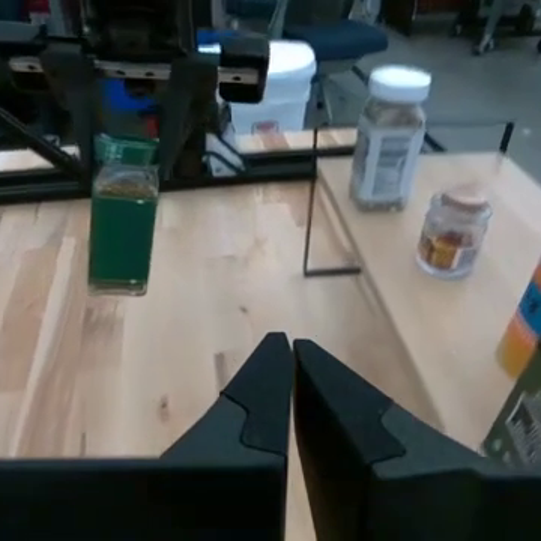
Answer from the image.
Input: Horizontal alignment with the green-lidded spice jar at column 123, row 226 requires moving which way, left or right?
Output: Should be left.
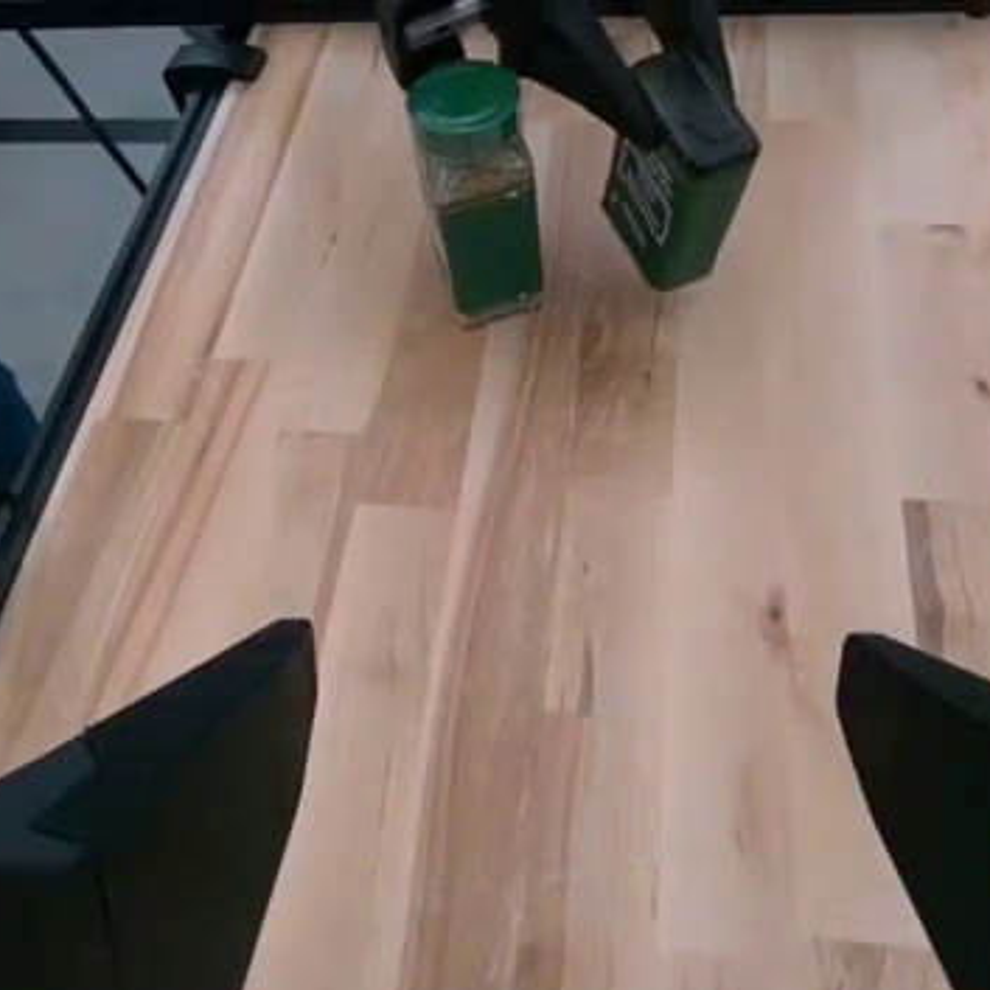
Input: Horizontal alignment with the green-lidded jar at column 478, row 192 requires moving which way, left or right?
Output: Should be left.
